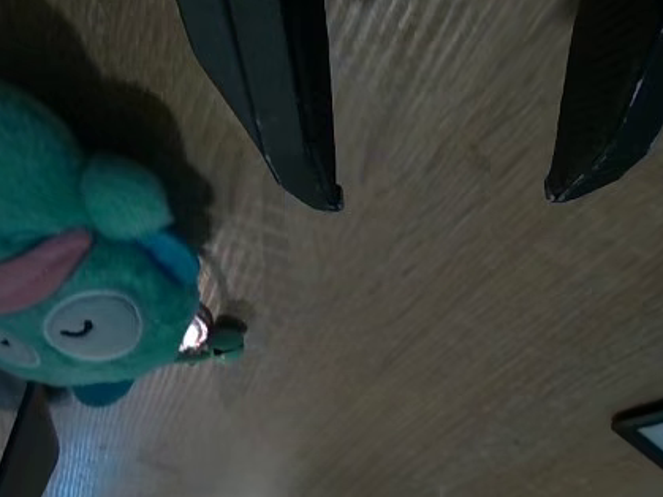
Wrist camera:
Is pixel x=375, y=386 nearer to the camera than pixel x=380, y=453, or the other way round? pixel x=375, y=386
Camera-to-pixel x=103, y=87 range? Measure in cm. 15.8
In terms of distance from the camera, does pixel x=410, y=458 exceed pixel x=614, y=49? yes
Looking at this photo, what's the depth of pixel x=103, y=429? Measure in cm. 31.2
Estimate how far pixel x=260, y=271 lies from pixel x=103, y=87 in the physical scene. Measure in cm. 7.3
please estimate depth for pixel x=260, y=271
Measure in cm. 20.6
